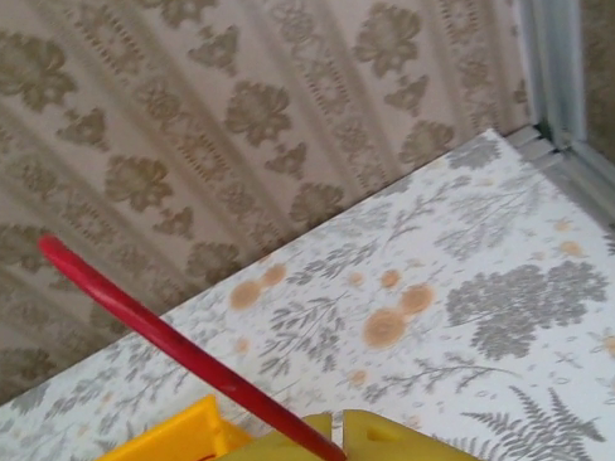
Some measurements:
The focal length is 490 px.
Operator: Depth reading at pixel (373, 199)? Roughly is fine.
Robot: From the viewpoint of this photo, pixel (373, 199) is 23 inches away.
Operator: What distance is there between pixel (357, 164) and pixel (478, 98)? Roughly is fine.
Robot: Straight-line distance, pixel (357, 164) to pixel (478, 98): 6 inches.
Operator: Which is farther out, pixel (584, 260) or pixel (88, 210)?
Robot: Depth comparison of pixel (584, 260) and pixel (88, 210): the farther is pixel (88, 210).
Operator: depth from camera for pixel (357, 164)
Roughly is fine.
Robot: The distance from the camera to pixel (357, 164) is 22 inches.
